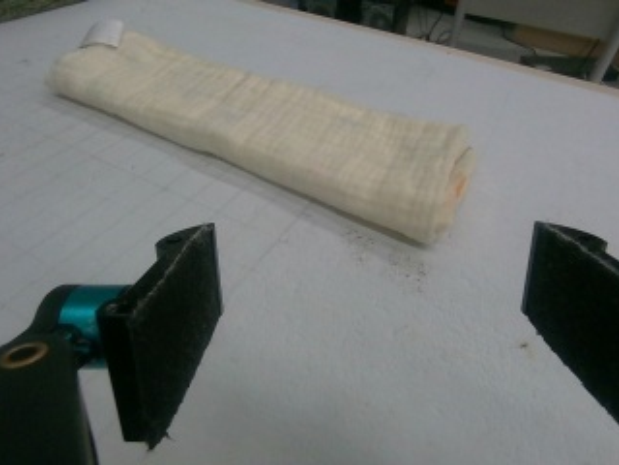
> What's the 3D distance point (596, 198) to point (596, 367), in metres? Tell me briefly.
The Euclidean distance from point (596, 198) to point (596, 367) measures 0.222 m.
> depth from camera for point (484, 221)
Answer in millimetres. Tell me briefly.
Along the camera's viewing axis, point (484, 221) is 235 mm out.
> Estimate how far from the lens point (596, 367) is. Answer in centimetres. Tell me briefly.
Looking through the camera, point (596, 367) is about 7.7 cm away.
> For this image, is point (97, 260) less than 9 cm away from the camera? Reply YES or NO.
NO
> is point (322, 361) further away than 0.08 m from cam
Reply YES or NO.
YES
